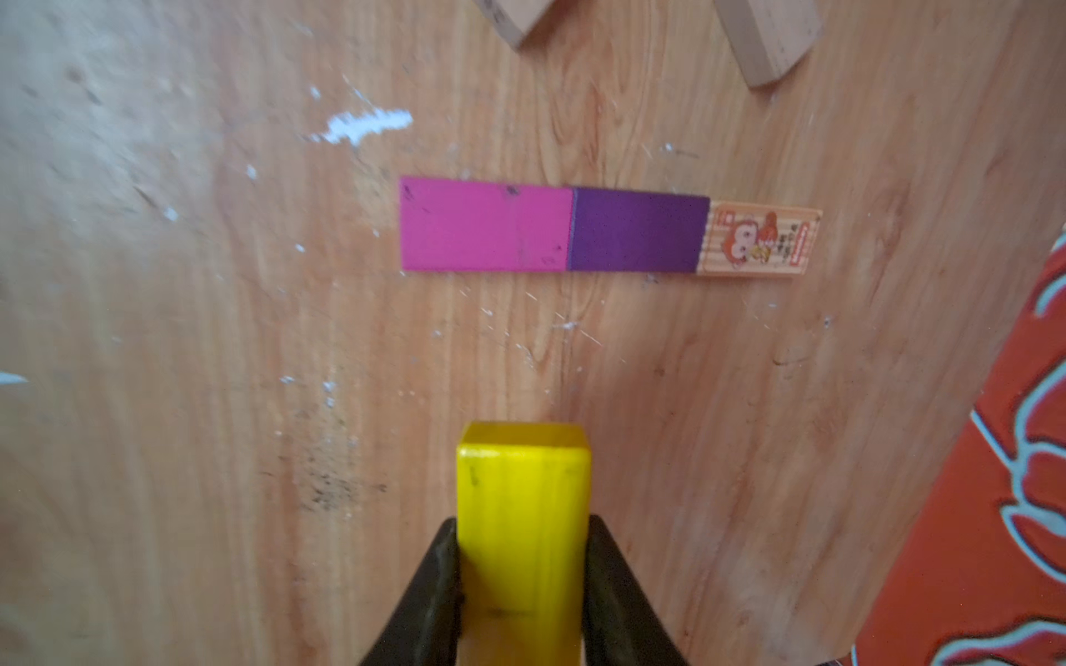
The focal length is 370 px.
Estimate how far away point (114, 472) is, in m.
0.140
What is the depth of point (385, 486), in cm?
17.1
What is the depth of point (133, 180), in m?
0.115
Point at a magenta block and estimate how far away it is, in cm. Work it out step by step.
Location: (468, 225)
Edge pixels: (400, 223), (570, 225)
Size in the image = √((570 - 400)² + (225 - 223)²) = 170 px
True size ≈ 6.1 cm
Distance = focal length × true size / size in the image = 370 × 6.1 / 170 = 13.3 cm
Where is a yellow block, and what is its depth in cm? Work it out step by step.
Location: (523, 470)
Edge pixels: (458, 543), (585, 543)
Size in the image = 585 - 458 = 127 px
True size ≈ 2.7 cm
Distance = focal length × true size / size in the image = 370 × 2.7 / 127 = 7.9 cm
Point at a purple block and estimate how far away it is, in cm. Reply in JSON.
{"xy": [634, 230], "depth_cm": 14.8}
